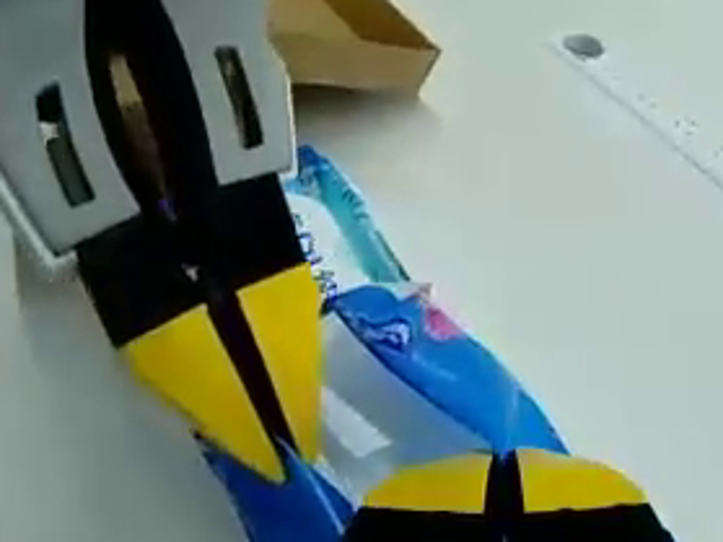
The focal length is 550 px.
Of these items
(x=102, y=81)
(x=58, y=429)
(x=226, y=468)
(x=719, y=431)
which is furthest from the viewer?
(x=58, y=429)

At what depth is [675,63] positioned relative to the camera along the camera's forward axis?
0.421m

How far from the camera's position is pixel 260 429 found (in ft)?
0.397

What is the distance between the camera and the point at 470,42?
44.2 centimetres

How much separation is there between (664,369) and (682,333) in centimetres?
2.9

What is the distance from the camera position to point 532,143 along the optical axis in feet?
1.205

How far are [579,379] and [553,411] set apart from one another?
2.3cm

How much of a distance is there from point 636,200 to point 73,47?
34.1 cm

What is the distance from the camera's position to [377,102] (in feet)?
1.315

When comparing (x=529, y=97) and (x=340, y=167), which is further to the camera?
(x=529, y=97)

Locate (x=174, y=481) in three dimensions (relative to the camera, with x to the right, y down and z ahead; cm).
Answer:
(-10.1, 10.8, 25.8)

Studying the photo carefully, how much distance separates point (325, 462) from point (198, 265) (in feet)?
0.180

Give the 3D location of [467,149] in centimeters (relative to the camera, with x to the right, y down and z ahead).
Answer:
(7.3, -8.5, 36.8)

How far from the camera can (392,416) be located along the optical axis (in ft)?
0.460

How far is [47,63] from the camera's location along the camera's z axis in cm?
9.8

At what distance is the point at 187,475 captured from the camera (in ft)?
0.850

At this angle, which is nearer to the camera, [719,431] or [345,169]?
[719,431]

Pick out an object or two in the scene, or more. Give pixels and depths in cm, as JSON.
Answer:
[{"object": "power strip", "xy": [685, 130], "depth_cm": 36.8}, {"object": "brown open shoe box", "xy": [335, 14], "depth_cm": 44.7}]
